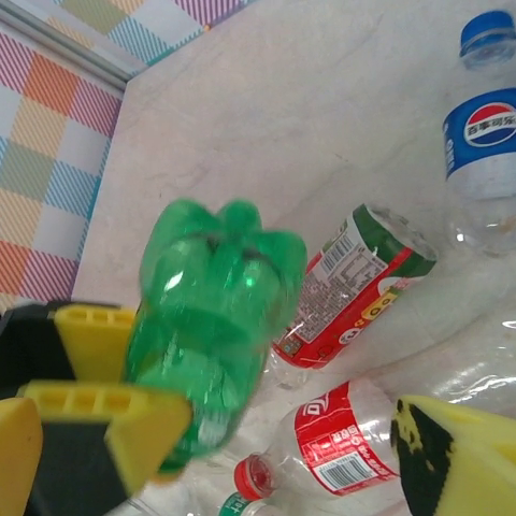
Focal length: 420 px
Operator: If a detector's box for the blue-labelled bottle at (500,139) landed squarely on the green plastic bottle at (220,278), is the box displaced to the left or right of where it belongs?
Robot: Left
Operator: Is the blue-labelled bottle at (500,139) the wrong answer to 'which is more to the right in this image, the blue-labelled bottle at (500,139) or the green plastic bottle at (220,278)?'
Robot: No
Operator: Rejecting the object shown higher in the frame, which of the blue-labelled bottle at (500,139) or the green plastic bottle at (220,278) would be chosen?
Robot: The green plastic bottle
